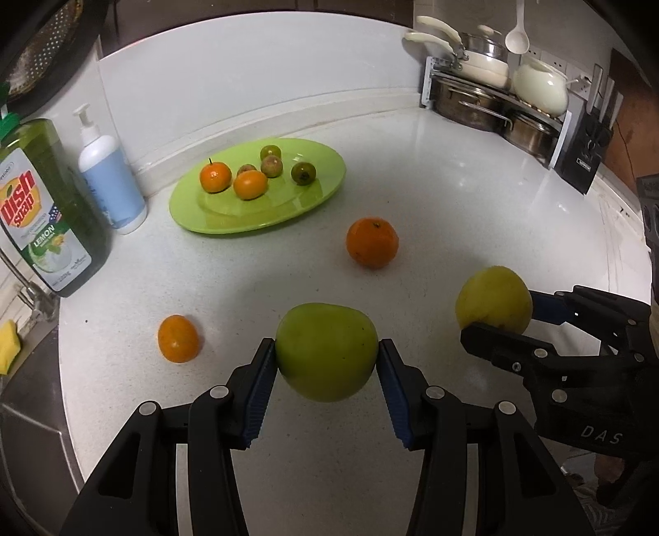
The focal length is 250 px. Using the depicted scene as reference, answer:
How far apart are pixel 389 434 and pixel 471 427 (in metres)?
0.09

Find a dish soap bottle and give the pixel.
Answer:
(41, 210)

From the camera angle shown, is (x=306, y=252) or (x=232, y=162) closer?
(x=306, y=252)

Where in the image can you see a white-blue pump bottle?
(109, 182)

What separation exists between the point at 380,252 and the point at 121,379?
240 mm

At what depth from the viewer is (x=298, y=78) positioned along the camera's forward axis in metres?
0.35

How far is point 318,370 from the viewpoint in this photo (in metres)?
0.10

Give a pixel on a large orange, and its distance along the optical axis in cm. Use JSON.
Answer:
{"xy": [372, 243], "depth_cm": 18.8}

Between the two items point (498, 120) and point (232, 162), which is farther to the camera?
point (498, 120)

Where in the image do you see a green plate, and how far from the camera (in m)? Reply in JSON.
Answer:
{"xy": [313, 194], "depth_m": 0.255}

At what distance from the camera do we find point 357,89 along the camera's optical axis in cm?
44.5

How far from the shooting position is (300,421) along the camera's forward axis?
0.14m

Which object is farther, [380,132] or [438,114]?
[438,114]

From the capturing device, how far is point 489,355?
0.11m

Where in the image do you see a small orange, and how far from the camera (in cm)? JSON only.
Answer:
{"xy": [178, 338], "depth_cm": 14.6}

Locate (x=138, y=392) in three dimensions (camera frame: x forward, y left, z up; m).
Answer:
(0.142, 0.147, -0.088)

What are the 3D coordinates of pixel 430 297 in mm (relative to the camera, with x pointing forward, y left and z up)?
(191, -83, -14)

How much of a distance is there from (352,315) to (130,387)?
18.6 centimetres

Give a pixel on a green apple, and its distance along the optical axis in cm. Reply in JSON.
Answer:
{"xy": [325, 351], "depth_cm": 9.7}

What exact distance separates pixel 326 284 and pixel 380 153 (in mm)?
261

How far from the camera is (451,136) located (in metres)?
0.43

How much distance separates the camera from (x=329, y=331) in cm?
10.0

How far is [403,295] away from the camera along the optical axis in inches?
7.60
